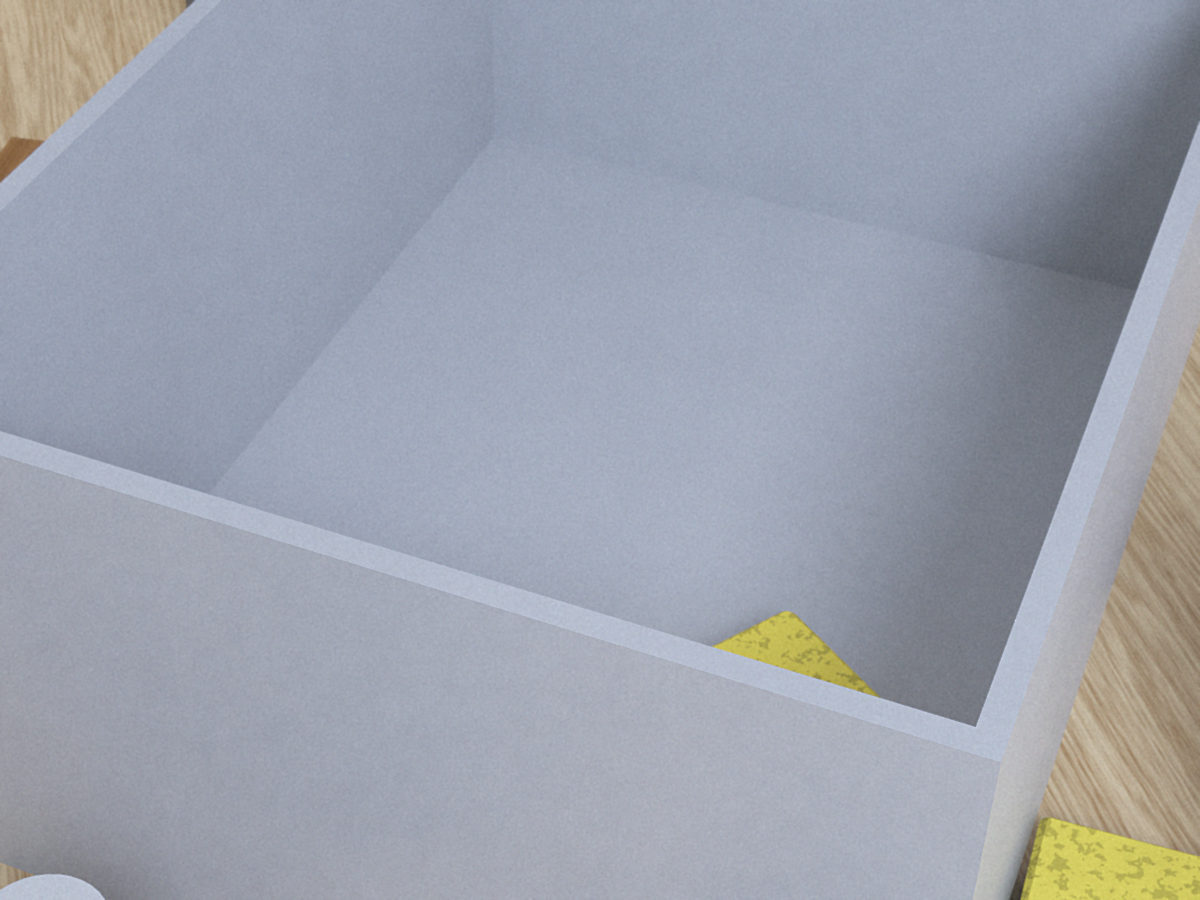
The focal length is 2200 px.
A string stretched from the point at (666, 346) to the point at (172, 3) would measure 0.327m.
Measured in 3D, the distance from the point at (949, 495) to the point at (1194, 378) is 0.119m.
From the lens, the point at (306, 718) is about 0.529m away.
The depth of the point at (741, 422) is 0.776m.
